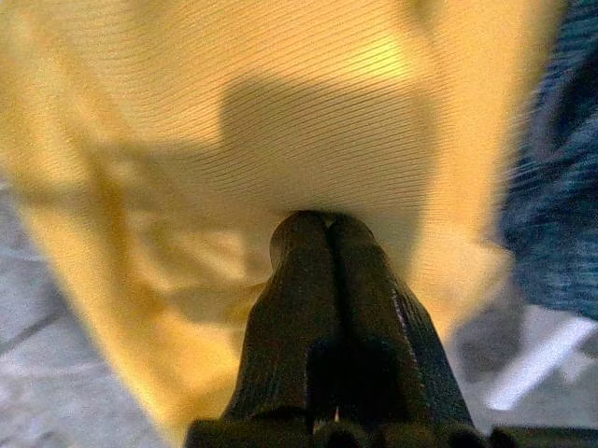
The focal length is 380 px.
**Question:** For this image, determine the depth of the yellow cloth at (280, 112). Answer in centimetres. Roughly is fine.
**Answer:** 7 cm

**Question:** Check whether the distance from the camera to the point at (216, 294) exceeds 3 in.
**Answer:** yes

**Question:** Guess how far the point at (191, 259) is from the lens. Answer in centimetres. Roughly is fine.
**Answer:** 11 cm

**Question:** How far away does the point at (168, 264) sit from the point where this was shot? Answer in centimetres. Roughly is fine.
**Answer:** 11 cm

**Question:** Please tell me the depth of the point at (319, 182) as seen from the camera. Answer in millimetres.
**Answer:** 83 mm

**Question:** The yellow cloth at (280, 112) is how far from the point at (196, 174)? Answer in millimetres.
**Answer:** 27 mm

